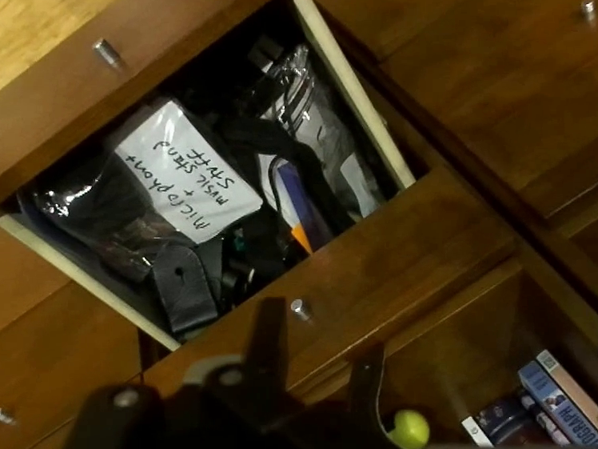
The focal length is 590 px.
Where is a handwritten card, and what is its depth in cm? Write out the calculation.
Pixel: (186, 173)
Opposite edges: (138, 125), (227, 227)
Size in the image = √((227 − 138)² + (227 − 125)²) = 135 px
Real size ≈ 11.6 cm
Distance from the camera = focal length × real size ÷ size in the image = 590 × 11.6 ÷ 135 = 50.7 cm
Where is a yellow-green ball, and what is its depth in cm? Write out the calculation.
Pixel: (410, 431)
Opposite edges: (392, 421), (429, 439)
Size in the image = √((429 − 392)² + (439 − 421)²) = 41 px
Real size ≈ 3.6 cm
Distance from the camera = focal length × real size ÷ size in the image = 590 × 3.6 ÷ 41 = 51.8 cm
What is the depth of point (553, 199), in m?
0.45
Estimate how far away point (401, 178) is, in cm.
55.1
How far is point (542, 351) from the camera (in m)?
0.52
